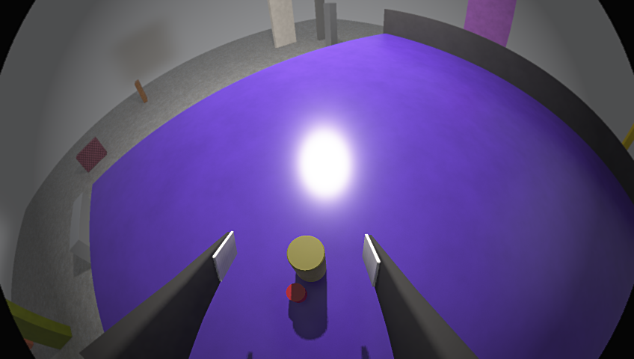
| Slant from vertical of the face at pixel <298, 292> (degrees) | 90 |
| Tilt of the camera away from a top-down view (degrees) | 39 |
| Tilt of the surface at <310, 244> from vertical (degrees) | 90 |
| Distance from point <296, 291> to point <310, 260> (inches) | 1.5 |
